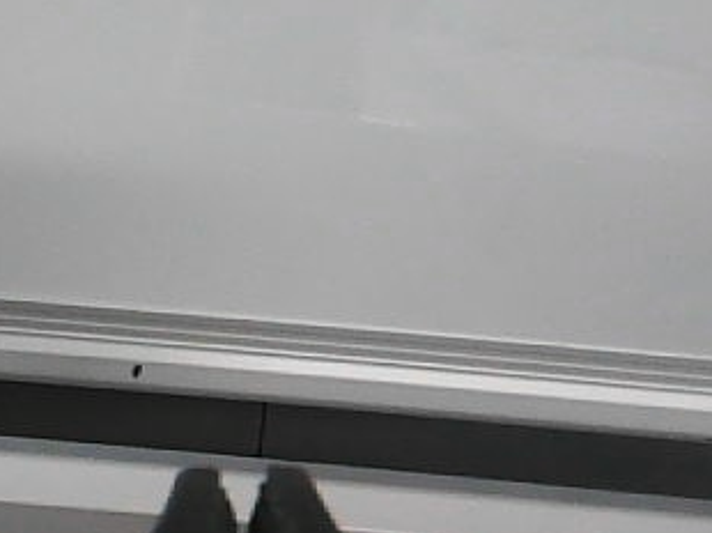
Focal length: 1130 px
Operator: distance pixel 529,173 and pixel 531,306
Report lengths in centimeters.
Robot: 3 centimeters.
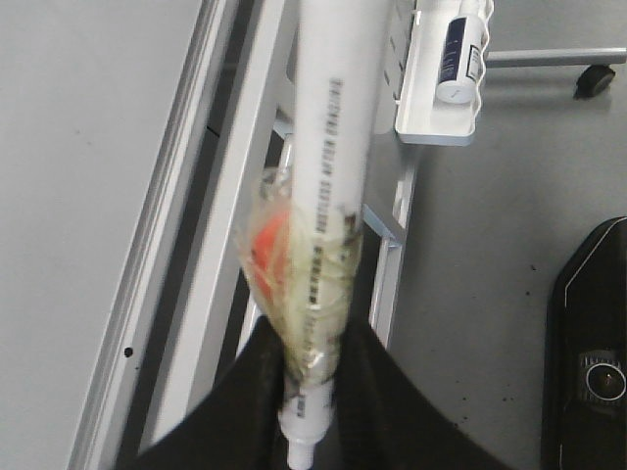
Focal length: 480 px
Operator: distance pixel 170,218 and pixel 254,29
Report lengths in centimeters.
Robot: 12 centimeters.
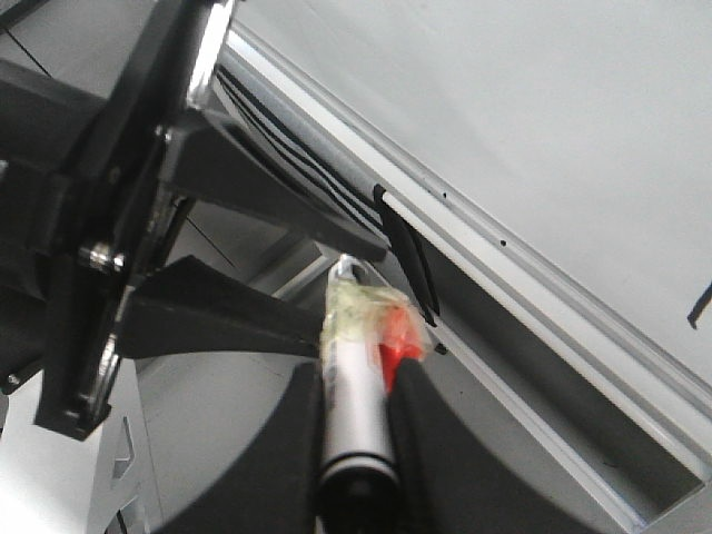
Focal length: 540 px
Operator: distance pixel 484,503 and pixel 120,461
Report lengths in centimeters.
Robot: 50 centimeters.
